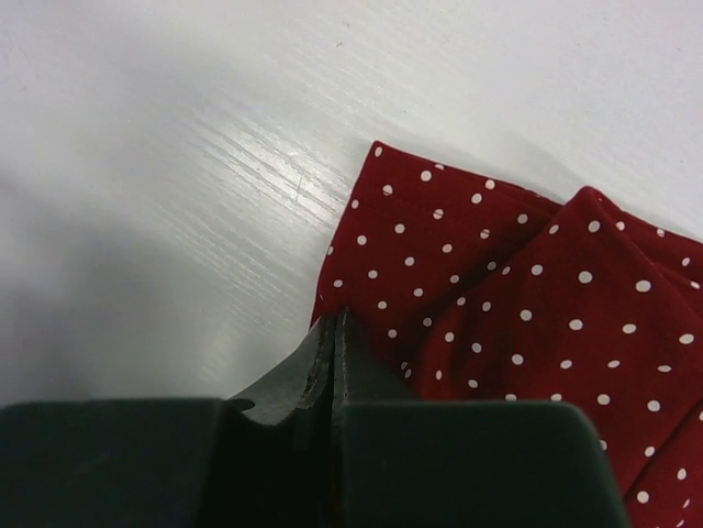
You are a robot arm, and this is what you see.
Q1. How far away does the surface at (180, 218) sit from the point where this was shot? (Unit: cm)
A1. 15.1 centimeters.

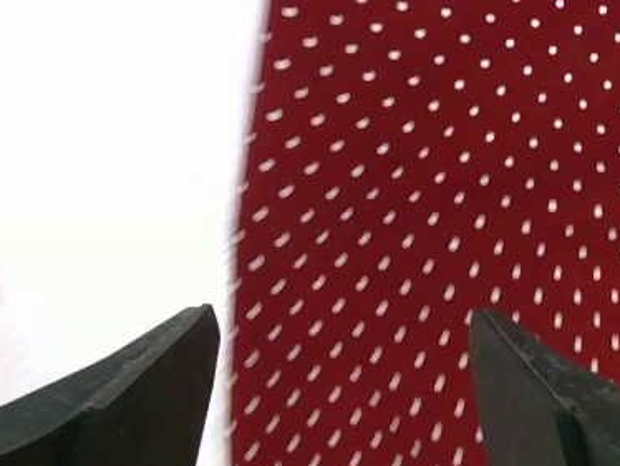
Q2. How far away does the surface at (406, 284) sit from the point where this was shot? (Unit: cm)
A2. 25.0 centimeters.

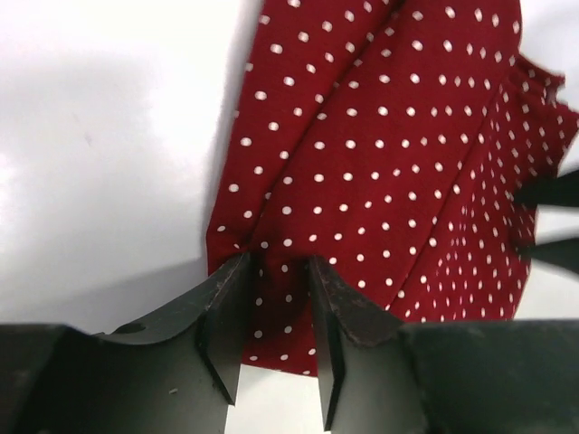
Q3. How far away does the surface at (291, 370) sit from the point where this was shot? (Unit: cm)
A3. 16.8 centimeters.

